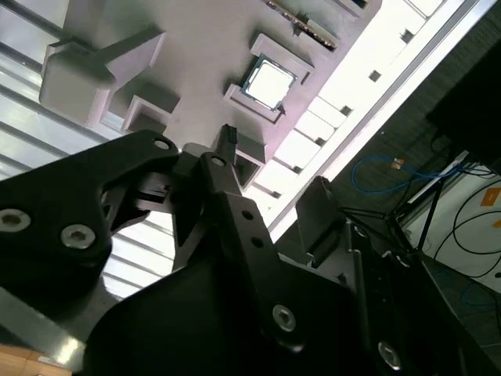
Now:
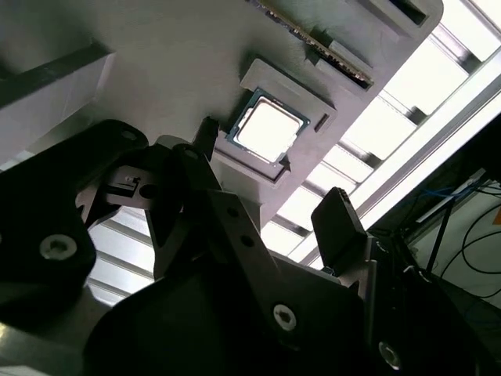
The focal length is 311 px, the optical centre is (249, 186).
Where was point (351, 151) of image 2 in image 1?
[329, 103]
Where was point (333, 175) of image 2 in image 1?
[317, 121]
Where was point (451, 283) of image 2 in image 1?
[444, 264]
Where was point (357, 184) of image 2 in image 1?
[334, 129]
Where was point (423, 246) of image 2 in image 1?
[415, 228]
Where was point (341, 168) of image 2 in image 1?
[322, 116]
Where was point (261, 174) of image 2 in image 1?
[265, 118]
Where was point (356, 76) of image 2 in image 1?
[325, 42]
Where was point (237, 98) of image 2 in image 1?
[247, 63]
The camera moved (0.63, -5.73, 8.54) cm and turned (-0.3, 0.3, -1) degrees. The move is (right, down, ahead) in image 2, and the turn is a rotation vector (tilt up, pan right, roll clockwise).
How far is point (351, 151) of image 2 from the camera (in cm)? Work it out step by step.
Same point in image 1: (329, 103)
Lens distortion: small
With the camera's turn undone = (329, 103) rotated by (0.3, -0.3, 1) degrees = (329, 103)
Parallax in y = 103 - 151 = -48 px
Pixels from centre = 103 - 186 = -83 px
Depth = (focal length · move down - pixels from centre · move ahead) / parallax = (311 · (-5.73) - (-83) · 8.54) / (-48) = (-1782.03 - (-708.82)) / (-48) = -1073.21 / (-48) = 22.4 cm
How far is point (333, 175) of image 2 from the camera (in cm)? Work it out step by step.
Same point in image 1: (317, 121)
Lens distortion: small
With the camera's turn undone = (317, 121) rotated by (0.3, -0.3, 1) degrees = (317, 121)
Parallax in y = 121 - 175 = -54 px
Pixels from centre = 121 - 186 = -65 px
Depth = (focal length · move down - pixels from centre · move ahead) / parallax = (311 · (-5.73) - (-65) · 8.54) / (-54) = (-1782.03 - (-555.1)) / (-54) = -1226.93 / (-54) = 22.7 cm
